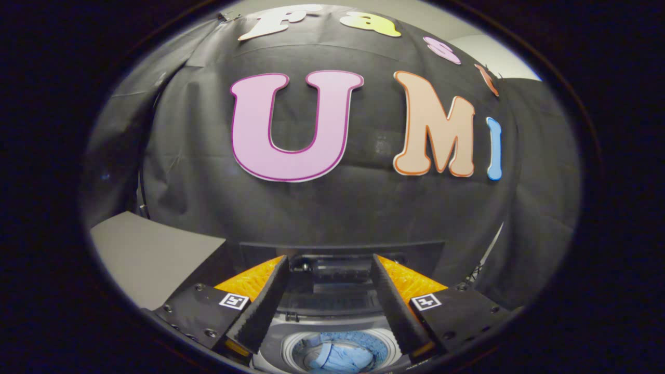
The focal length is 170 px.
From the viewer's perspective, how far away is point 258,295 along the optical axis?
0.075 meters

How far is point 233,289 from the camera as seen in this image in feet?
0.250

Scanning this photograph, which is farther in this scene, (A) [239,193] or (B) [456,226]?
(B) [456,226]

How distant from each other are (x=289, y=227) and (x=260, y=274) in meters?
0.292

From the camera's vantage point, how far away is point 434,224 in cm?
43.5

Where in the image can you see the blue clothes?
(337, 356)

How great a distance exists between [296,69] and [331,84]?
0.336 feet

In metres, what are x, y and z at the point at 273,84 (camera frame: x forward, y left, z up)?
(0.288, 0.145, 0.284)

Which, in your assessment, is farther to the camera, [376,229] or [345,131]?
[376,229]

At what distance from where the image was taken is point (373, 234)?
41.5cm

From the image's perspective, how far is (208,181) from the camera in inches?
13.24

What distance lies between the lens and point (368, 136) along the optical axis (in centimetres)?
33.8

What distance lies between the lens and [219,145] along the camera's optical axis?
31.9 centimetres

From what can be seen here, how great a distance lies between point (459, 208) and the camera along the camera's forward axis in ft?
1.449

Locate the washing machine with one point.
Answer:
[332, 333]

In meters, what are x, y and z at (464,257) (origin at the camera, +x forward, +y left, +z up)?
(0.538, -0.561, -0.323)

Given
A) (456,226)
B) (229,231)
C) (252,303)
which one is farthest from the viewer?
(456,226)

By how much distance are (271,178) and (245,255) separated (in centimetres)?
19.7

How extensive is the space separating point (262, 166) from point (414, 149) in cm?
34.0
